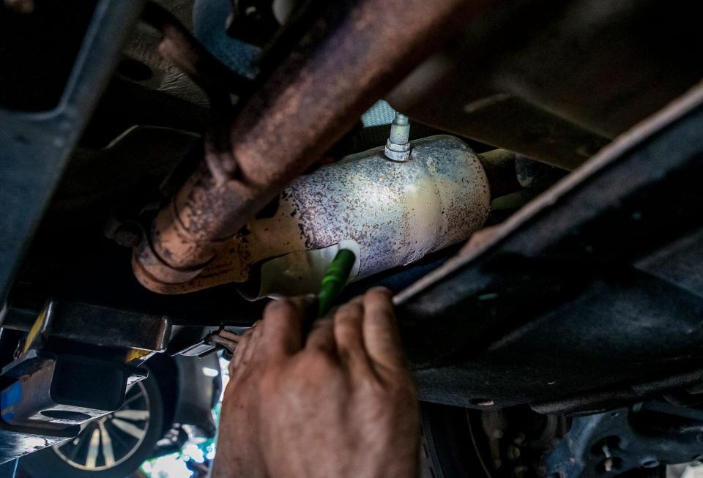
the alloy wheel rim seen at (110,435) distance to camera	367 cm
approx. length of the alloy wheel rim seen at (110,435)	40 cm
